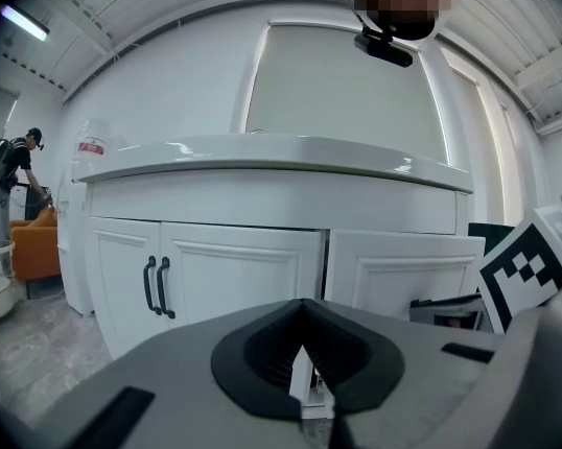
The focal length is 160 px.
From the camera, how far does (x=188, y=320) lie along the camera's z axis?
0.862ft

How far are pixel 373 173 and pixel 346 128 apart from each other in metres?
0.865

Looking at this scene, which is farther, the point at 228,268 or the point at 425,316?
the point at 228,268

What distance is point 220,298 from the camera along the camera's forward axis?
25.5 cm

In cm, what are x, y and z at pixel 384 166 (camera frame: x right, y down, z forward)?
(16.4, -9.5, 21.2)

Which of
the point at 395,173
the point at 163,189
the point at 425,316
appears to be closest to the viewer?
the point at 425,316

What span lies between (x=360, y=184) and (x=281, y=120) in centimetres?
91.3

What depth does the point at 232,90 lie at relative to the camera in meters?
0.757

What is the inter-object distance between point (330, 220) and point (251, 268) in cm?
14.7

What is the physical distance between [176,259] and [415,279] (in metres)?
0.384

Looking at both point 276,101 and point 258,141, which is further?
point 276,101

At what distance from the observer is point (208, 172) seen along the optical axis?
25.2cm

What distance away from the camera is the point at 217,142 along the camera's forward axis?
0.743ft

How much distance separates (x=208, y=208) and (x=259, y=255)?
11.5 cm

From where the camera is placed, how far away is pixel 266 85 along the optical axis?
921mm

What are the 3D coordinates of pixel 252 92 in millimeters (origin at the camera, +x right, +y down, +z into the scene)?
(-227, -930, 931)

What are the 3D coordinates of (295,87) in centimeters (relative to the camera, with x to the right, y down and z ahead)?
(7.1, -95.8, 89.6)

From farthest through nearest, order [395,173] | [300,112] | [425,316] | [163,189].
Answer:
[300,112] > [163,189] > [395,173] > [425,316]

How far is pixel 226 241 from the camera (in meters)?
0.251

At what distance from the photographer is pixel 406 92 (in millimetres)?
793

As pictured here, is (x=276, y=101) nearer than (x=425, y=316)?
No

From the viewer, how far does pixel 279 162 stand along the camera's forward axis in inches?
8.88

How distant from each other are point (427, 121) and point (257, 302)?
157.2cm
